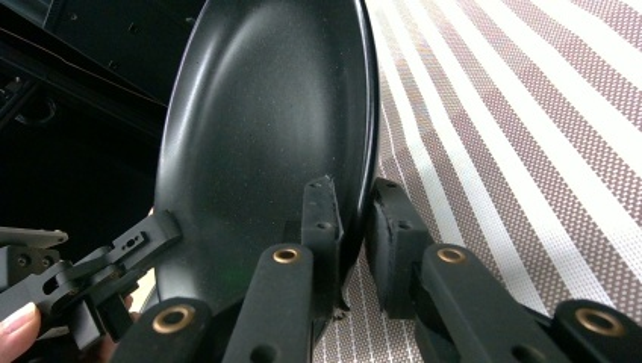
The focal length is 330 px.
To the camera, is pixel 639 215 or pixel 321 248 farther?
pixel 639 215

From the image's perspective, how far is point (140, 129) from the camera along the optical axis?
160.1cm

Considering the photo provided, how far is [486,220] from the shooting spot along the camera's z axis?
0.179 metres

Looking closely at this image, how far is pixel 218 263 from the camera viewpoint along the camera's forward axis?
0.197 m

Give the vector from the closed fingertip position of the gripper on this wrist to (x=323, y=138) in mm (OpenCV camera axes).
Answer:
(-7, -27, 43)

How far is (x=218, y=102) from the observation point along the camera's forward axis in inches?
9.29

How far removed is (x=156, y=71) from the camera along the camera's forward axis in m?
1.678

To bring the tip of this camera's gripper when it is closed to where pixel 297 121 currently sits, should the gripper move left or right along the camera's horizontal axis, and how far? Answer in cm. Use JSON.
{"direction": "left", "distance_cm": 2.1}

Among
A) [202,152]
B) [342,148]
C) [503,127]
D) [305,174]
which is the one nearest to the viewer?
[342,148]

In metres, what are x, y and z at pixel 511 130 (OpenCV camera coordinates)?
(0.111, -0.029, 0.190)

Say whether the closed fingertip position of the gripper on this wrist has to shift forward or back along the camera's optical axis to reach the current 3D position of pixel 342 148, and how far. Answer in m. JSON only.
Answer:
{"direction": "forward", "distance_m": 0.019}

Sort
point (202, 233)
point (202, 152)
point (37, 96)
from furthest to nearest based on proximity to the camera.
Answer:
point (37, 96) > point (202, 152) > point (202, 233)

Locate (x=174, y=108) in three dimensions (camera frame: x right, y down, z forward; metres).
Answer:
(-0.113, -0.057, 0.254)

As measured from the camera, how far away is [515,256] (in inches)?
6.32

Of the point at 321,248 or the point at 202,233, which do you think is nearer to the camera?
the point at 321,248

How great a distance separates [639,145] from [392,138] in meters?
0.146

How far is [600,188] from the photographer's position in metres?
0.147

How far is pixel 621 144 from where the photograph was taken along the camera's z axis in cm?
14.9

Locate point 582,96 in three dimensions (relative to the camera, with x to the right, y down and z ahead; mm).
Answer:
(136, -44, 170)

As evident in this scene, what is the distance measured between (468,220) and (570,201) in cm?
4.9

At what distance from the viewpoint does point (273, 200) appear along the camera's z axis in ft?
0.587

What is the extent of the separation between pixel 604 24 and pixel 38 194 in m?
1.774

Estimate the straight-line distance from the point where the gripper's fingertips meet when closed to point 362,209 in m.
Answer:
0.025

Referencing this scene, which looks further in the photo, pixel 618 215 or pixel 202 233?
pixel 202 233

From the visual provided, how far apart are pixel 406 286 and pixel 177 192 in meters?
0.206

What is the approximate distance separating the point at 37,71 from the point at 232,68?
1.621 metres

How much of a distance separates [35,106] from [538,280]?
1870mm
